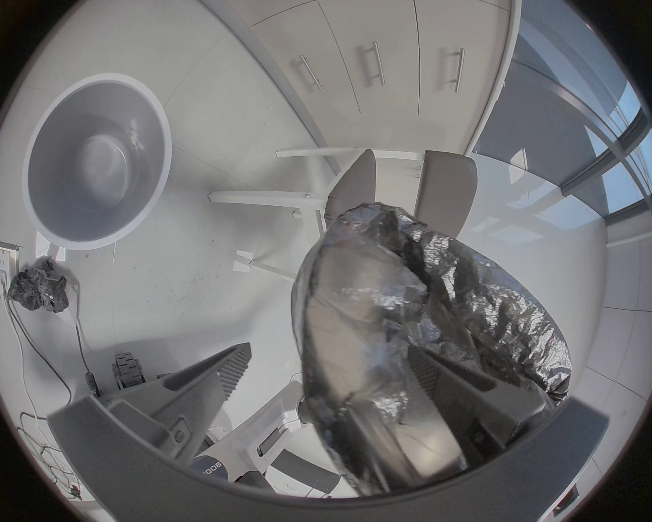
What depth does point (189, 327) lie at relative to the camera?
1.631 ft

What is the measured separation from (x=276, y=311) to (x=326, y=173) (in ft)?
3.17

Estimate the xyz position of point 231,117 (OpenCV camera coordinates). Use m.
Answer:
(-0.311, -0.482, 0.439)

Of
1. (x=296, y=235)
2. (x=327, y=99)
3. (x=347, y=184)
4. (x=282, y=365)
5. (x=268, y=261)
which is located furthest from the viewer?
(x=282, y=365)

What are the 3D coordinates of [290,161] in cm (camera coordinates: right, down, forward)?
(-16.9, -49.2, 78.4)

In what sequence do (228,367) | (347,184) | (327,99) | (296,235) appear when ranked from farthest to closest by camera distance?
(296,235) > (327,99) > (347,184) > (228,367)

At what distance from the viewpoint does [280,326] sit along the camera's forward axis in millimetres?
1072

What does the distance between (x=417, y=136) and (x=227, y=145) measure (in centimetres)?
72.7

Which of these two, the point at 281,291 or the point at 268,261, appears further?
the point at 281,291

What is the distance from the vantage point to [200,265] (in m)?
0.50

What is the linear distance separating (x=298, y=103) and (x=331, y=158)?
0.49m

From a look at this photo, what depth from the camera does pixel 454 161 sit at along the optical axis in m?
0.42

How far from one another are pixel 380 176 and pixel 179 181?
40.89 inches

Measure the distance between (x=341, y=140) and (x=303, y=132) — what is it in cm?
20.8

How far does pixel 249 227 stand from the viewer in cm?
66.2

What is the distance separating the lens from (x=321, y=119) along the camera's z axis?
645mm

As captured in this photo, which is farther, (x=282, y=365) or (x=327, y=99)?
(x=282, y=365)

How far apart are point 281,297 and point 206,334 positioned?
0.49 m

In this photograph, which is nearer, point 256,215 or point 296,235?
point 256,215

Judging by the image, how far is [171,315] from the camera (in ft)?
1.40

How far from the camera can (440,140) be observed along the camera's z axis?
0.55m

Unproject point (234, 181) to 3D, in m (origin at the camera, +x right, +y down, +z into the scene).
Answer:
(-0.318, -0.282, 0.548)

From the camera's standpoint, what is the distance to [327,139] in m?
0.79
